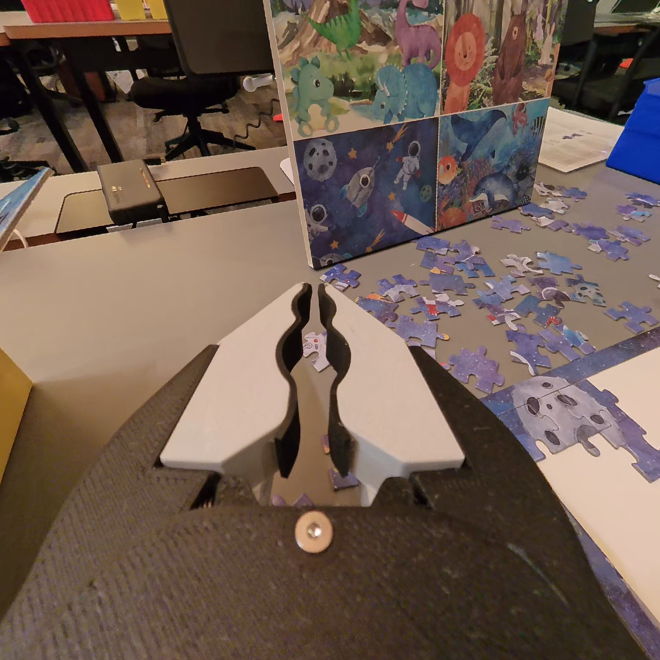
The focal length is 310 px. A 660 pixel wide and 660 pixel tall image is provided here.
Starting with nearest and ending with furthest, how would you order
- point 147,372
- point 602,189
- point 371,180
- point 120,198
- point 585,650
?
point 585,650, point 147,372, point 371,180, point 120,198, point 602,189

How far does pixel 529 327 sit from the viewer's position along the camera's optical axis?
265mm

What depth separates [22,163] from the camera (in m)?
1.71

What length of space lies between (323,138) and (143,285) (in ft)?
0.67

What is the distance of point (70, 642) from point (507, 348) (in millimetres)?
272

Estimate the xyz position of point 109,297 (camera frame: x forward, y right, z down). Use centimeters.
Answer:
(27.1, -19.7, -3.0)

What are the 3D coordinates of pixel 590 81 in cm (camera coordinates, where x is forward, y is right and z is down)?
(173.4, 143.4, -138.1)

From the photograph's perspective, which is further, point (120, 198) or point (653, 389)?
point (120, 198)

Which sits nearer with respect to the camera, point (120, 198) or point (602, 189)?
point (120, 198)

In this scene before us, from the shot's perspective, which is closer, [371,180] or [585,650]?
[585,650]

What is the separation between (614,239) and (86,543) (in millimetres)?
482

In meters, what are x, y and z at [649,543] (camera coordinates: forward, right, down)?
(0.172, 0.162, 0.108)

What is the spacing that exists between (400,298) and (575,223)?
0.26 meters

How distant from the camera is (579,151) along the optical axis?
0.51 meters

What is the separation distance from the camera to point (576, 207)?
0.40 metres

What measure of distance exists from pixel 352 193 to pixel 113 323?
234 mm

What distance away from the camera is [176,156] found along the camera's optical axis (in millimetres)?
1868

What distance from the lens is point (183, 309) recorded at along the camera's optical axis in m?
0.26

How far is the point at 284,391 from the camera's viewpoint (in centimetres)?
8.0

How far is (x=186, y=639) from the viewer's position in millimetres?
41

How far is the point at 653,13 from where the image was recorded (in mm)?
2139

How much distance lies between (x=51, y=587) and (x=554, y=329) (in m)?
0.32

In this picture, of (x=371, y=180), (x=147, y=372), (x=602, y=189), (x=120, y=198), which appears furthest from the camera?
(x=602, y=189)
